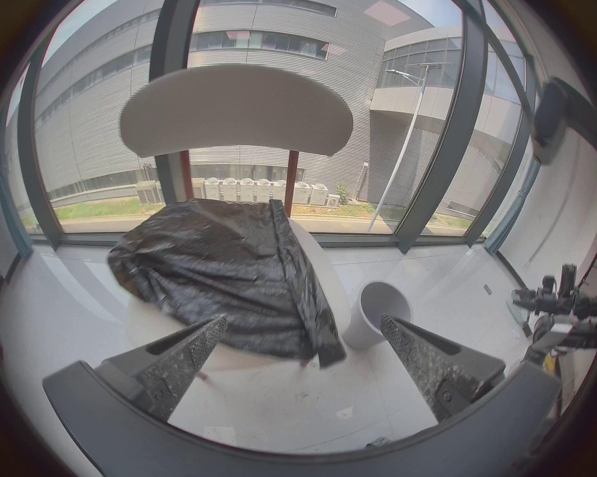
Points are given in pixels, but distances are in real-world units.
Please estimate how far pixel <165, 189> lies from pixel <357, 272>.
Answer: About 41.7 in
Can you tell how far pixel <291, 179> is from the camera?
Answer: About 18.6 in
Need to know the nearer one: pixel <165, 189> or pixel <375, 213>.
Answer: Pixel <165, 189>
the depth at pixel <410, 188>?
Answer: About 37.6 in
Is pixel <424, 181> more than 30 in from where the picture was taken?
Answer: Yes
